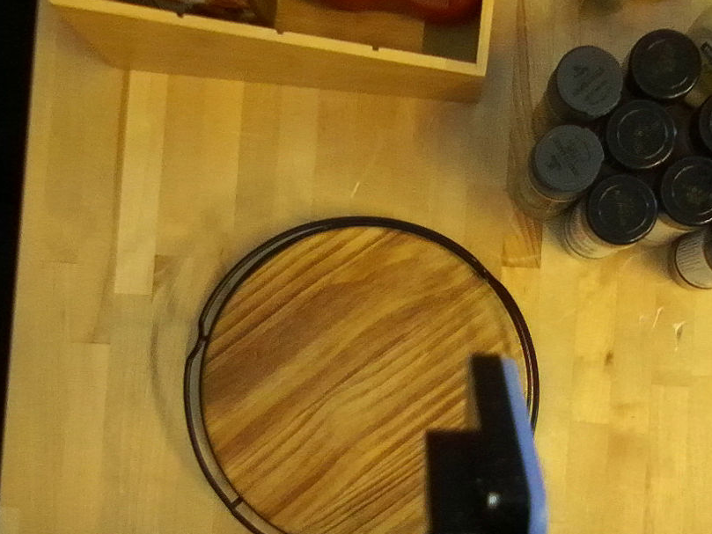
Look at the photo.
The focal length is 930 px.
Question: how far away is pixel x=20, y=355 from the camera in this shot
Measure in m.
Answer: Estimated at 0.686 meters.

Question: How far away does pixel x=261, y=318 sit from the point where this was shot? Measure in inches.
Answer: It's 25.7 inches away.

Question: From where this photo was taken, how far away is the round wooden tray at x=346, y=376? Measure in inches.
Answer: The depth is 25.4 inches.

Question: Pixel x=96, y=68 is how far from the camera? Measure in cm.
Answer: That's 70.0 centimeters.

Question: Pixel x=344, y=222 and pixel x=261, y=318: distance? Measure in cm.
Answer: Just about 9.0 centimeters.

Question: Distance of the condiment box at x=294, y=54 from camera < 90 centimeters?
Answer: Yes

